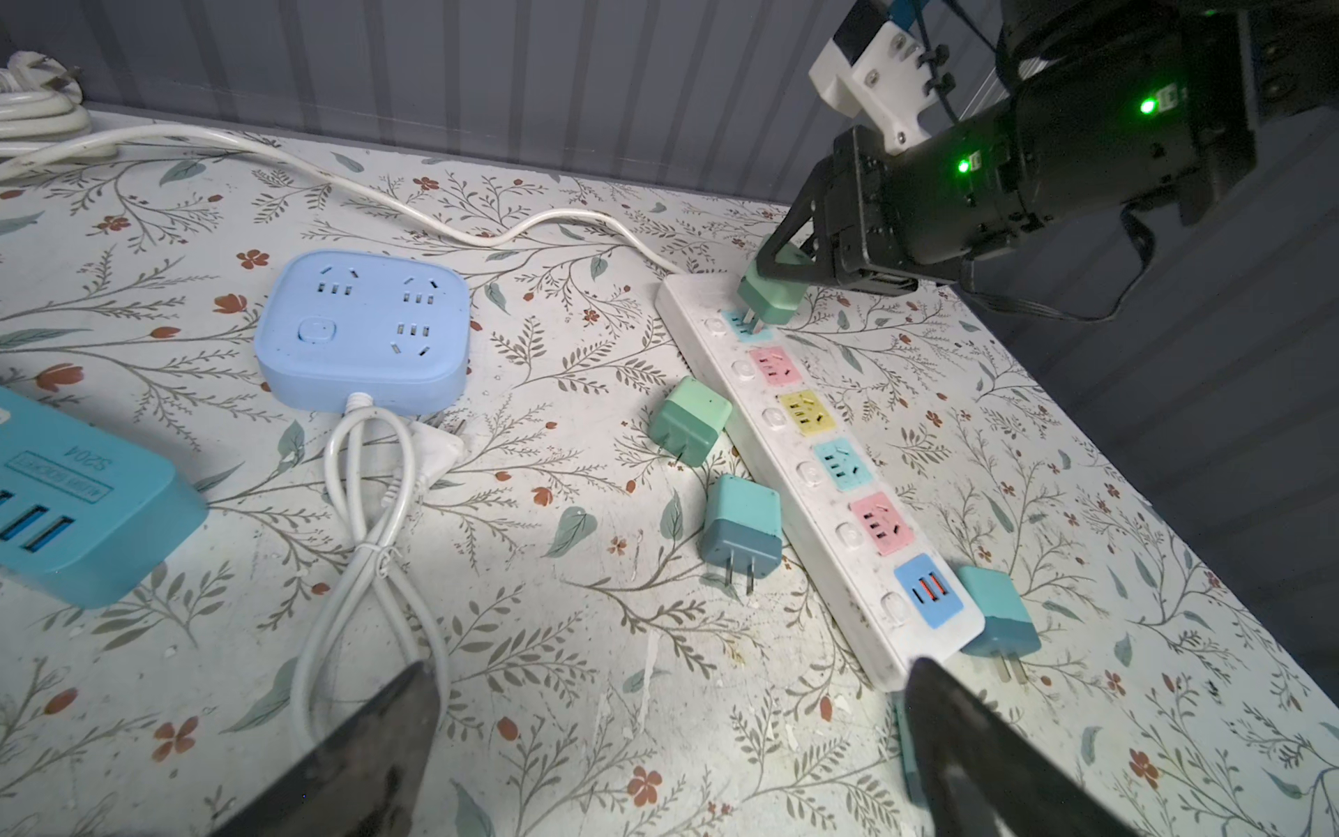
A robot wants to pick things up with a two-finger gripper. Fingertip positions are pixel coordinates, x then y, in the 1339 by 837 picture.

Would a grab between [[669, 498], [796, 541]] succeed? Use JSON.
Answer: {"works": false, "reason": "blocked"}

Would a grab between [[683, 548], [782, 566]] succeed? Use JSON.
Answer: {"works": true}

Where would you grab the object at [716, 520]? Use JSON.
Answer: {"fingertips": [[704, 481], [766, 604]]}

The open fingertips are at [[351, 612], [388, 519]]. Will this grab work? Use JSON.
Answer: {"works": false, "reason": "too_narrow"}

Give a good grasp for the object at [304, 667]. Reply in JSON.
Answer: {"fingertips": [[318, 559], [421, 566]]}

